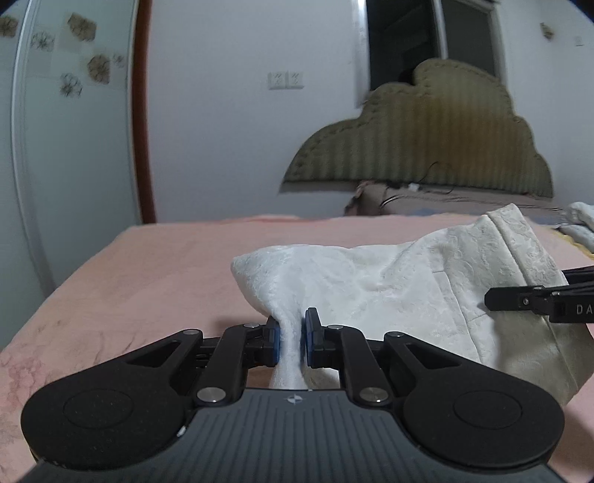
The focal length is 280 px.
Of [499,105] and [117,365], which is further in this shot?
[499,105]

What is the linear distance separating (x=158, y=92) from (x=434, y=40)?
1542mm

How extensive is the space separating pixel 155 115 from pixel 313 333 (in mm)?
1434

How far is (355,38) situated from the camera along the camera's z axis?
1073mm

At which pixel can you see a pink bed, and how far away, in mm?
[156,268], 401 mm

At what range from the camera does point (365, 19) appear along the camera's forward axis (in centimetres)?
103.4

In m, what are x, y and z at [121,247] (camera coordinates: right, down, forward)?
(-0.348, -0.008, 0.471)

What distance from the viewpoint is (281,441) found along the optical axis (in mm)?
47

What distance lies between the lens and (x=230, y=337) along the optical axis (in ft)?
0.302

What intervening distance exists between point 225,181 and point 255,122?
1.063ft

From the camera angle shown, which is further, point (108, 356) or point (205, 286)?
point (205, 286)

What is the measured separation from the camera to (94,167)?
2.701 ft

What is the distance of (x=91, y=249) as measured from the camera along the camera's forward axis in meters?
0.834

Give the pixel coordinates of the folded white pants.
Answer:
(390,282)

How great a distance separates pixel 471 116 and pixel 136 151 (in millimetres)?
1741

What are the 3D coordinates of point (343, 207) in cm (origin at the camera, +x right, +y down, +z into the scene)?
(23.9, -22.2, 138.0)

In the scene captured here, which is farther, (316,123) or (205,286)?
(316,123)

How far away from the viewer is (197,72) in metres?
1.080

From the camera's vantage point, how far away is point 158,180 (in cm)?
126.0
